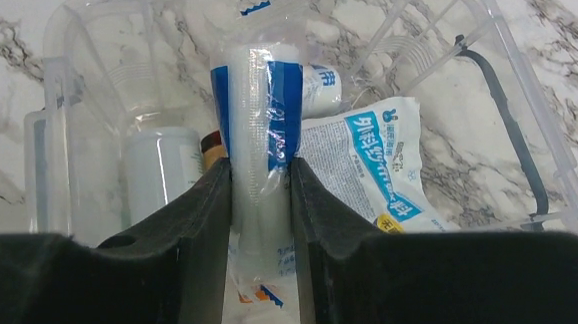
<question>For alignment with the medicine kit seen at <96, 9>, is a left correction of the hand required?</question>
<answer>Yep.</answer>
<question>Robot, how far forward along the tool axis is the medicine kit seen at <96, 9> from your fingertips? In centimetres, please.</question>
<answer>5.9 cm.</answer>
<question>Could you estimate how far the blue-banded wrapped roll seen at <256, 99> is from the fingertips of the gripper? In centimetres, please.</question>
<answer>2.9 cm.</answer>
